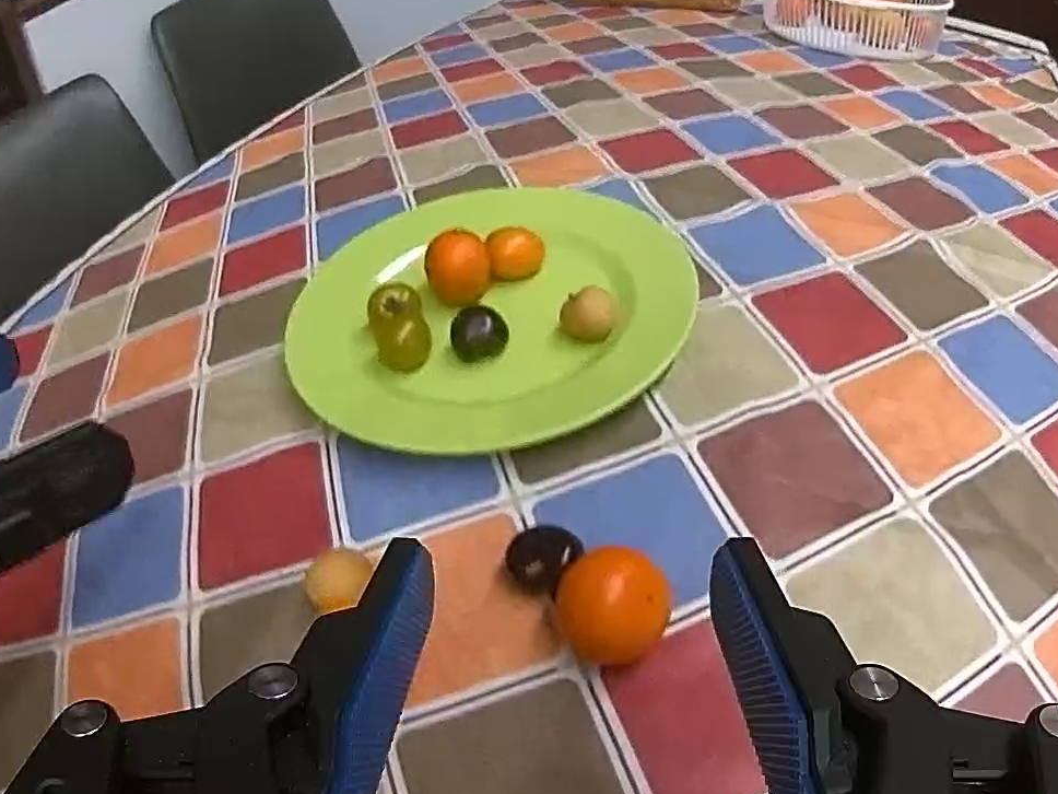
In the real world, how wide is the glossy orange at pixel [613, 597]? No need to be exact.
About 4 centimeters
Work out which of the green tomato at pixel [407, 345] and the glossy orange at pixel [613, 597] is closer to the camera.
The glossy orange
